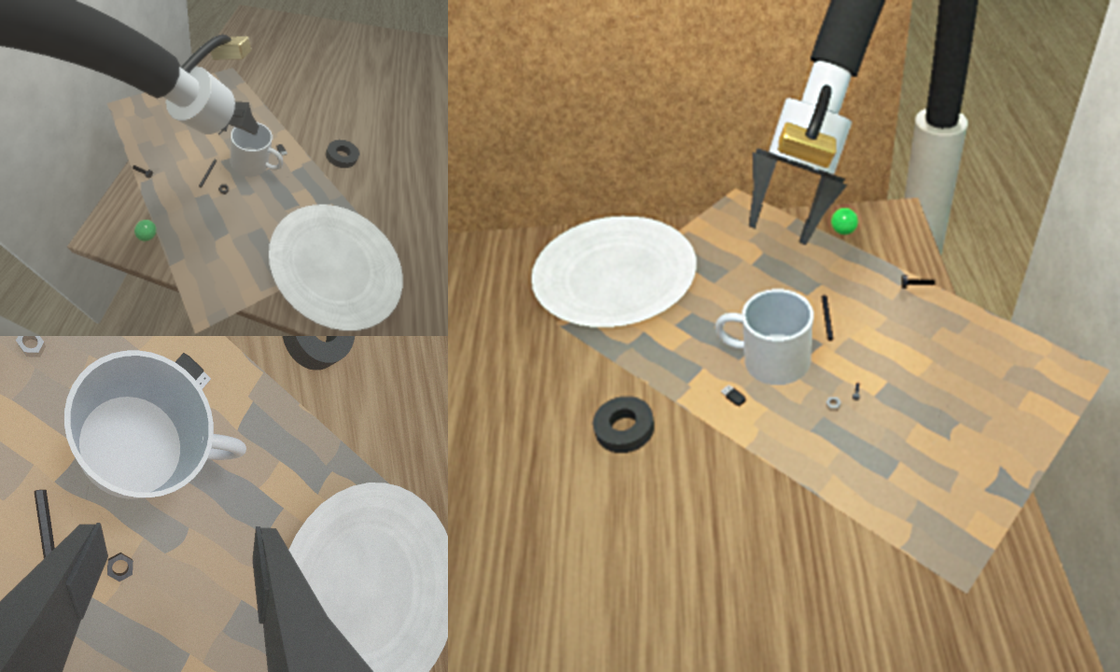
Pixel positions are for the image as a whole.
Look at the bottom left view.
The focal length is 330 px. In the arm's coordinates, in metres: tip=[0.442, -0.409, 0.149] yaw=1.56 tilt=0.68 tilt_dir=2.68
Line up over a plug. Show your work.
Plug: at (193, 369)
Where the gripper would land if lowered straight down: (137, 520)
Gap right in the picture ≈ 0.044 m
Gap up in the picture ≈ 0.128 m
Picture right, in the arm's axes = (cos(yaw), sin(yaw)) = (cos(1.56), sin(1.56)) = (0.011, 1.000)
Picture up, in the arm's axes = (-sin(yaw), cos(yaw)) = (-1.000, 0.011)
Move = gap right * picture right + gap up * picture up = 0.044 * (0.011, 1.000) + 0.128 * (-1.000, 0.011) = (-0.128, 0.045) m
Goal = tip + move = (0.442, -0.409) + (-0.128, 0.045) = (0.314, -0.364) m
Length of the move = sqrt((-0.128)^2 + 0.045^2) = 0.136 m
Lined up before the move (within 0.02 m)? 0.136 >= 0.02, so no
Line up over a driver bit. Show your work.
Driver bit: at (44, 521)
Where the gripper would land if lowered straight down: (137, 520)
Gap right in the picture ≈ -0.068 m
Gap up in the picture ≈ -0.001 m
Picture right, in the arm's axes = (cos(yaw), sin(yaw)) = (cos(1.56), sin(1.56)) = (0.011, 1.000)
Picture up, in the arm's axes = (-sin(yaw), cos(yaw)) = (-1.000, 0.011)
Move = gap right * picture right + gap up * picture up = -0.068 * (0.011, 1.000) + (-0.001) * (-1.000, 0.011) = (0.000, -0.068) m
Goal = tip + move = (0.442, -0.409) + (0.000, -0.068) = (0.442, -0.477) m
Length of the move = sqrt(0.000^2 + (-0.068)^2) = 0.068 m
Lined up before the move (within 0.02 m)? 0.068 >= 0.02, so no
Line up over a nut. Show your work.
Nut: at (119, 575)
Where the gripper would land if lowered straight down: (137, 520)
Gap right in the picture ≈ -0.014 m
Gap up in the picture ≈ -0.044 m
Picture right, in the arm's axes = (cos(yaw), sin(yaw)) = (cos(1.56), sin(1.56)) = (0.011, 1.000)
Picture up, in the arm's axes = (-sin(yaw), cos(yaw)) = (-1.000, 0.011)
Move = gap right * picture right + gap up * picture up = -0.014 * (0.011, 1.000) + (-0.044) * (-1.000, 0.011) = (0.044, -0.014) m
Goal = tip + move = (0.442, -0.409) + (0.044, -0.014) = (0.486, -0.423) m
Length of the move = sqrt(0.044^2 + (-0.014)^2) = 0.046 m
Lined up before the move (within 0.02 m)? 0.046 >= 0.02, so no
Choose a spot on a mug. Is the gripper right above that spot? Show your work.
Mug: at (142, 426)
Where the gripper would land if lowered straight down: (137, 520)
Gap right in the picture ≈ 0.002 m
Gap up in the picture ≈ 0.077 m
Picture right, in the arm's axes = (cos(yaw), sin(yaw)) = (cos(1.56), sin(1.56)) = (0.011, 1.000)
Picture up, in the arm's axes = (-sin(yaw), cos(yaw)) = (-1.000, 0.011)
Move = gap right * picture right + gap up * picture up = 0.002 * (0.011, 1.000) + 0.077 * (-1.000, 0.011) = (-0.077, 0.003) m
Goal = tip + move = (0.442, -0.409) + (-0.077, 0.003) = (0.365, -0.406) m
Length of the move = sqrt((-0.077)^2 + 0.003^2) = 0.077 m
Lined up (within 0.02 m)? 0.077 >= 0.02, so no
